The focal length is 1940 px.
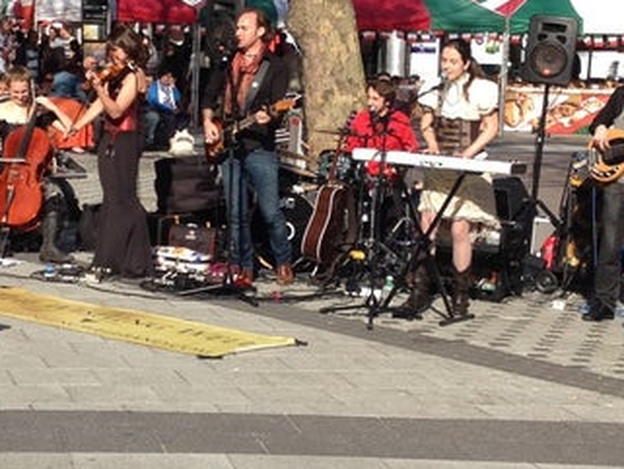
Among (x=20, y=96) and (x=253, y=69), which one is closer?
(x=253, y=69)

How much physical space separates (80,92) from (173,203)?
41.0 feet

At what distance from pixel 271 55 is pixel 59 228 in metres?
2.21

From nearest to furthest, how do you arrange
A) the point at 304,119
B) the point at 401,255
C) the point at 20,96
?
the point at 401,255 → the point at 20,96 → the point at 304,119

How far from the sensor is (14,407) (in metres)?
7.54

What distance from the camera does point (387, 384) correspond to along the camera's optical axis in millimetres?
8488

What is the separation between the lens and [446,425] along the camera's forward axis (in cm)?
762

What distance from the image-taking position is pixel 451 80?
11.8 m

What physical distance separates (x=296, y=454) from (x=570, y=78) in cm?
625

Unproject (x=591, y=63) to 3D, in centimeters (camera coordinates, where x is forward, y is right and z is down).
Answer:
(3224, 460, -282)

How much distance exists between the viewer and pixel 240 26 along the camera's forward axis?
11.4 metres

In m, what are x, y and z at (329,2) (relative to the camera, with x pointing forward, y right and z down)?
(17.55, 0.16, -2.09)

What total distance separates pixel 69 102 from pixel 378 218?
28.4ft

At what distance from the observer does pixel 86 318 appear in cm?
994

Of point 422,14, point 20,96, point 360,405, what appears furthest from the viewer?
point 422,14

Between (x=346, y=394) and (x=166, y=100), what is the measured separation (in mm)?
14331

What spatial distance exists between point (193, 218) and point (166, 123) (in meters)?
11.9

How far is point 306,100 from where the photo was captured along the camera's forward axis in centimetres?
1743

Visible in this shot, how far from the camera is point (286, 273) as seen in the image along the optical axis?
12.1m

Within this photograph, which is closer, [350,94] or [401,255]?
[401,255]

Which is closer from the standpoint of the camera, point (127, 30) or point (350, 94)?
point (127, 30)

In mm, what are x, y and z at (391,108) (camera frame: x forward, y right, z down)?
(11534, 471, -749)

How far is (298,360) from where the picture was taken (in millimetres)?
9010
